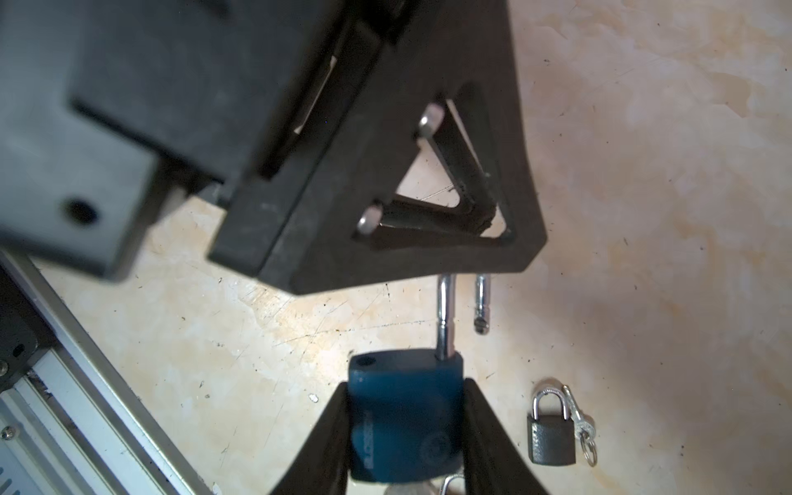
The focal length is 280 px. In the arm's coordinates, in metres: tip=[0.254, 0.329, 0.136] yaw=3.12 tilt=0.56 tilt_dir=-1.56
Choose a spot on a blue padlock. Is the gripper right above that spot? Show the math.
Blue padlock: at (405, 385)
Going straight down, the gripper lands at: (398, 400)
Offset right in the image ≈ 0.003 m
Offset up in the image ≈ 0.009 m
Image right, in the arm's axes = (cos(yaw), sin(yaw)) = (cos(3.12), sin(3.12)) = (-1.000, 0.022)
Image up, in the arm's axes = (-sin(yaw), cos(yaw)) = (-0.022, -1.000)
Move = offset right × image right + offset up × image up = 0.003 × (-1.000, 0.022) + 0.009 × (-0.022, -1.000) = (-0.003, -0.009) m
Target = tip + move = (0.254, 0.329) + (-0.003, -0.009) = (0.251, 0.320) m
Length of the move = √((-0.003)² + (-0.009)²) = 0.009 m
Lined up (within 0.02 m)? 0.009 < 0.02, so yes
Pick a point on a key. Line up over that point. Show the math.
Key: at (584, 427)
Going straight down, the gripper lands at: (398, 400)
Offset right in the image ≈ 0.140 m
Offset up in the image ≈ -0.070 m
Image right, in the arm's axes = (cos(yaw), sin(yaw)) = (cos(3.12), sin(3.12)) = (-1.000, 0.022)
Image up, in the arm's axes = (-sin(yaw), cos(yaw)) = (-0.022, -1.000)
Move = offset right × image right + offset up × image up = 0.140 × (-1.000, 0.022) + (-0.070) × (-0.022, -1.000) = (-0.138, 0.073) m
Target = tip + move = (0.254, 0.329) + (-0.138, 0.073) = (0.116, 0.402) m
Length of the move = √((-0.138)² + 0.073²) = 0.156 m
Already lined up (within 0.02 m)? 0.156 ≥ 0.02, so no
